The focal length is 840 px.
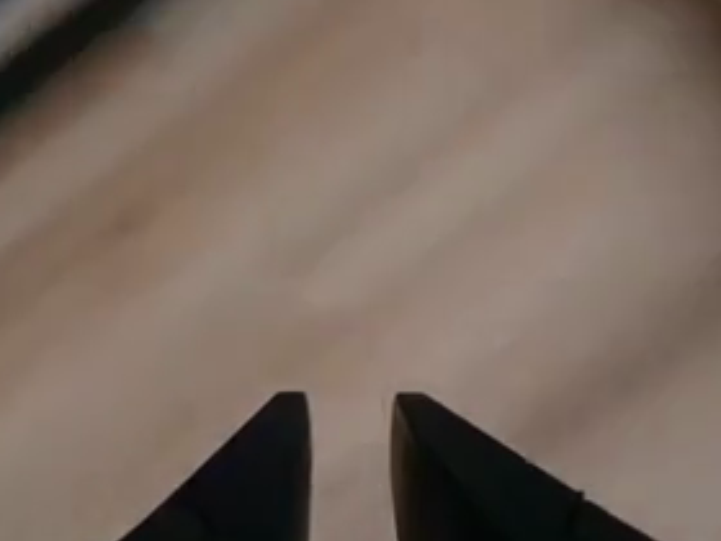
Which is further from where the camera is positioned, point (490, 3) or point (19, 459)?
point (490, 3)

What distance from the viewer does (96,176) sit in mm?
360

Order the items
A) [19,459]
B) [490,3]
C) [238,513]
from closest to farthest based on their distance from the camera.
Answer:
[238,513], [19,459], [490,3]

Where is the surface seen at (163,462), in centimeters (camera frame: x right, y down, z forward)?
(-8.9, 8.7, 36.7)

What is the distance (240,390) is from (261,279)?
51 mm

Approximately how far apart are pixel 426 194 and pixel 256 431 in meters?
0.30

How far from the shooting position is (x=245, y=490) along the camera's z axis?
7.5cm

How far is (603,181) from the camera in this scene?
0.40 meters

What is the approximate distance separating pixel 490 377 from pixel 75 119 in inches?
8.64

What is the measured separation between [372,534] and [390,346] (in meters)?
0.09

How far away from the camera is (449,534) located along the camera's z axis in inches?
3.19

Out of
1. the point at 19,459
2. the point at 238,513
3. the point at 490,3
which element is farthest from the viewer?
the point at 490,3

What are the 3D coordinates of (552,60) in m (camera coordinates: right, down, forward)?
(0.086, -0.095, 0.391)

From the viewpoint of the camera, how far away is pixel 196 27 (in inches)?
14.37

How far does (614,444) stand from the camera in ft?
1.31

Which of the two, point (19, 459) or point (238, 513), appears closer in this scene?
point (238, 513)

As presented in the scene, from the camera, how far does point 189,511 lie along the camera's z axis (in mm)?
70

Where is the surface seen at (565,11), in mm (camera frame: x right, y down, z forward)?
(92, -117, 391)

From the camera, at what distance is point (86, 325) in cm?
36.0

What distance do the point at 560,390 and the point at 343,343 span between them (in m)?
0.10

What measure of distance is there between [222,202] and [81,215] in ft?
0.20

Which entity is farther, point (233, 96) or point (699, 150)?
point (699, 150)

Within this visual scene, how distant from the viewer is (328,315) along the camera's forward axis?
377mm
